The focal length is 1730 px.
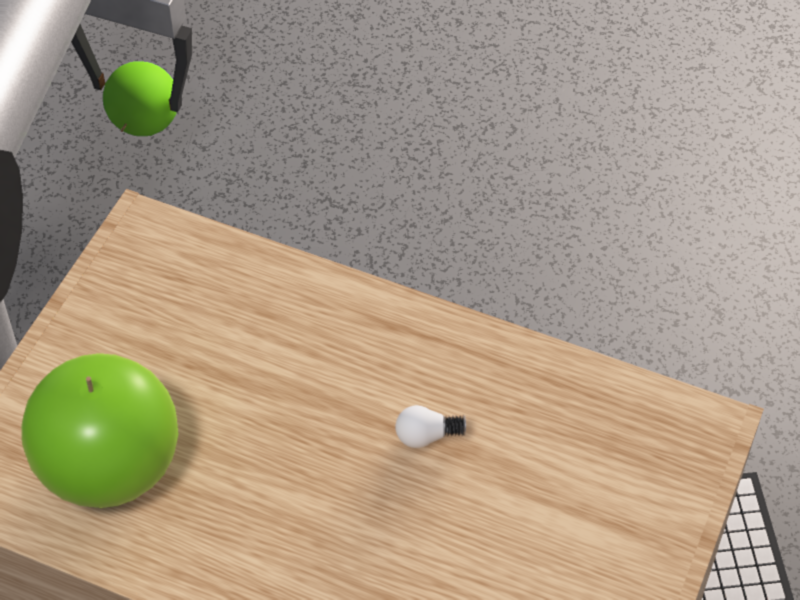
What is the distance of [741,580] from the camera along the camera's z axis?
5.298 ft

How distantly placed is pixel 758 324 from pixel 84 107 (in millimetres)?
798

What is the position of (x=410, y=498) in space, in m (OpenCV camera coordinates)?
(0.005, 0.103, 0.902)

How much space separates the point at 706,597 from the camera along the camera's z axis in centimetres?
160.0

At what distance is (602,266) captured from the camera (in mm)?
1857

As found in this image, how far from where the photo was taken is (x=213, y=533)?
2.911ft

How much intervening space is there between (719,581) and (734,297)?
1.147 feet

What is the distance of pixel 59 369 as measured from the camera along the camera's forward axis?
86.8 centimetres

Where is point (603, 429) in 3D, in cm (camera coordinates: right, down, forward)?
(10.9, 7.0, 92.9)

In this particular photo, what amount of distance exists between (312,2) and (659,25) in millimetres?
420

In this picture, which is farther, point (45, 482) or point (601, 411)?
point (601, 411)

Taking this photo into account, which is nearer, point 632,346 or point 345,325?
point 345,325

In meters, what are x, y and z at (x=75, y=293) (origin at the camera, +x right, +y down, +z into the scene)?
(-0.184, -0.004, 0.980)

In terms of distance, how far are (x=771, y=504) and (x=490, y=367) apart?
2.652ft

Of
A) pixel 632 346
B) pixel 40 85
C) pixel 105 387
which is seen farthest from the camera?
pixel 632 346

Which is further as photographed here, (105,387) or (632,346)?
(632,346)

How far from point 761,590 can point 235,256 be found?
2.628ft

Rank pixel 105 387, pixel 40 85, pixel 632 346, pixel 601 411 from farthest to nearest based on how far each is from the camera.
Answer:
pixel 632 346, pixel 40 85, pixel 601 411, pixel 105 387

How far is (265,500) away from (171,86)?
0.939m

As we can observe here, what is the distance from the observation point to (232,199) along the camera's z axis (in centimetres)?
190.7

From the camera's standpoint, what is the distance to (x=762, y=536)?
5.381 ft

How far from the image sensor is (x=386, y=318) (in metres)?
0.972

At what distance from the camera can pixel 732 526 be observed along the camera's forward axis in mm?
1646
